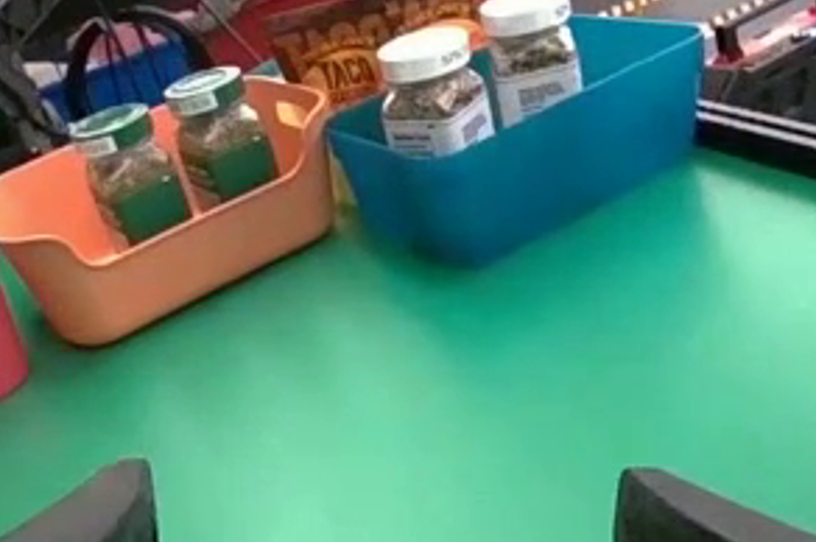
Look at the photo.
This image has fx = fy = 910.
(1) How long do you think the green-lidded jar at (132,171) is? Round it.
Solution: 7cm
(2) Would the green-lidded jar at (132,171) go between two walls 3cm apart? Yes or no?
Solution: no
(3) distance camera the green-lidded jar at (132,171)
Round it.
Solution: 48cm
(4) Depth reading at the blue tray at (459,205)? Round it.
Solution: 45cm
